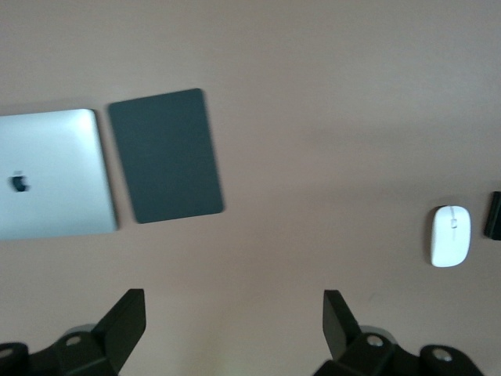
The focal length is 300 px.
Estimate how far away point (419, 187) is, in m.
0.51
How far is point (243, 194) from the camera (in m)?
0.52
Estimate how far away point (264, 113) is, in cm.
48.7
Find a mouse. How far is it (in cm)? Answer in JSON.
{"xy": [450, 235], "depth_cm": 50.5}
